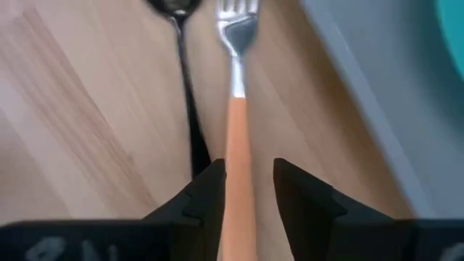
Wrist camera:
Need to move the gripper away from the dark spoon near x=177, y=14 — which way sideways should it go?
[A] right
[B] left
A
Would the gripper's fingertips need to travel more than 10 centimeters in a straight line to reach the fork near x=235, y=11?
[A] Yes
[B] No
B
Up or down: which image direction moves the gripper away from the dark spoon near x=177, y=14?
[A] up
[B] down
B
